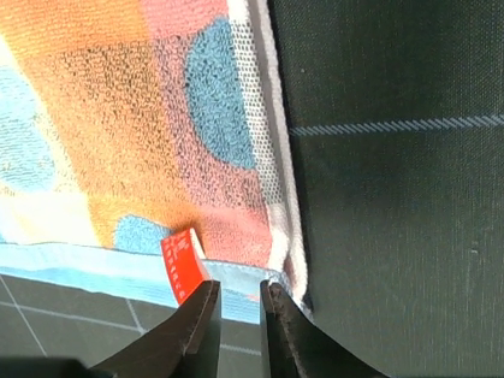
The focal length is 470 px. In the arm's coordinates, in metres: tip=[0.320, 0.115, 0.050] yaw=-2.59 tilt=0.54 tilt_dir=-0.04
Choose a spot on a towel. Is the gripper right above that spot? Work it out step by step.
Towel: pixel (70, 104)
Spot straight below the gripper: (279, 241)
Error right in the image ≈ -0.090 m
Error up in the image ≈ 0.039 m
Image right, in the arm's axes = (cos(yaw), sin(yaw)) = (cos(-2.59), sin(-2.59)) = (-0.852, -0.524)
Image up, in the arm's axes = (-sin(yaw), cos(yaw)) = (0.524, -0.852)
Move = error right × image right + error up × image up = -0.090 × (-0.852, -0.524) + 0.039 × (0.524, -0.852) = (0.097, 0.014) m
Target = tip + move = (0.320, 0.115) + (0.097, 0.014) = (0.417, 0.129) m
Length of the move = √(0.097² + 0.014²) = 0.098 m
Lined up (within 0.02 m)? 0.098 ≥ 0.02, so no
